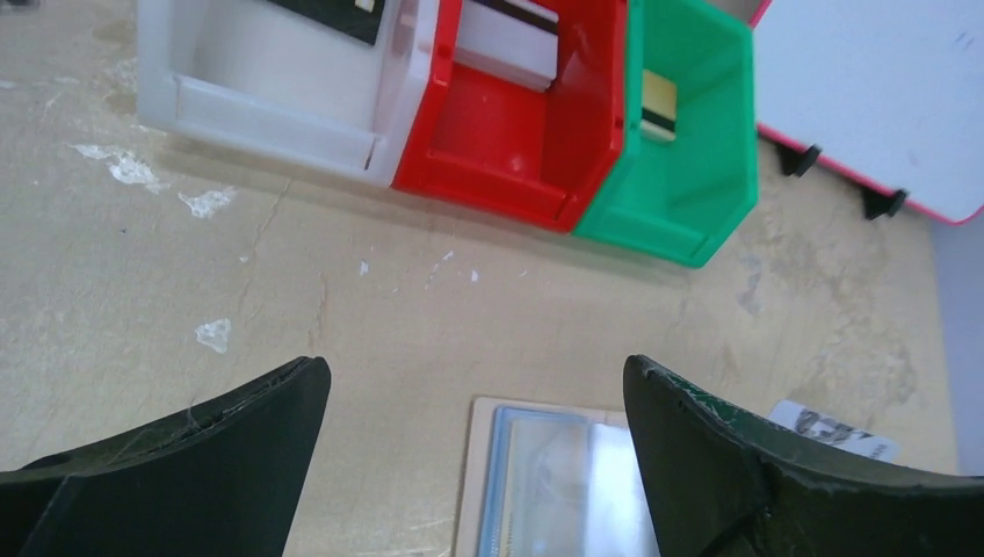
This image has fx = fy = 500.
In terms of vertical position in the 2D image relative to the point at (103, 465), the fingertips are further up.
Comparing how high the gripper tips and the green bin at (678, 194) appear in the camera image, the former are lower.
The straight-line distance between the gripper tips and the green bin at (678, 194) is 31 cm.
